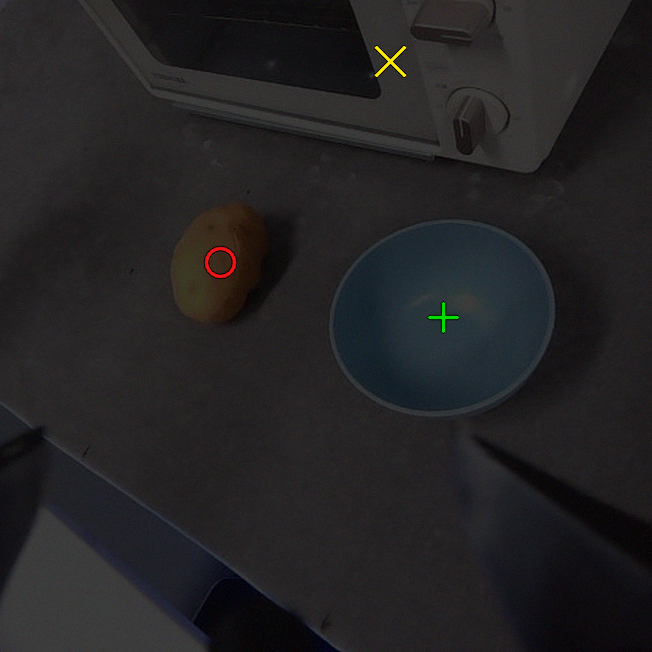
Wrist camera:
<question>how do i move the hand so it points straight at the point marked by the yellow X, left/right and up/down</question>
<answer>Slide 8.3cm to the right and 8.5cm up.</answer>
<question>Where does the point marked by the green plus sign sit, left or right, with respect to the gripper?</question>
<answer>That's right.</answer>
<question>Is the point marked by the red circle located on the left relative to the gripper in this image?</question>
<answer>yep</answer>
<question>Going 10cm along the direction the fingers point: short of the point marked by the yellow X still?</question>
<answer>yep</answer>
